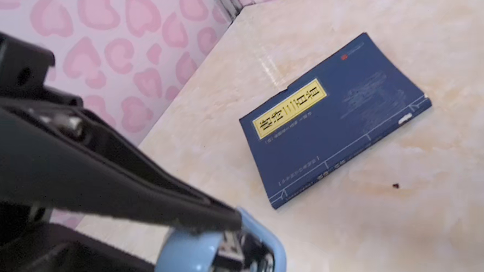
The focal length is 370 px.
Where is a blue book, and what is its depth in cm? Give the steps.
Pixel: (353, 99)
Edges: (258, 167), (397, 69)
Span in the image = sqrt((397 - 258)^2 + (167 - 69)^2) = 170 px
Actual span ≈ 18.2 cm
Distance from the camera = focal length * actual span / span in the image = 370 * 18.2 / 170 = 39.6 cm
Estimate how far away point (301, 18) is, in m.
0.61
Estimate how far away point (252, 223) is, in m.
0.14
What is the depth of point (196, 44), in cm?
79.1
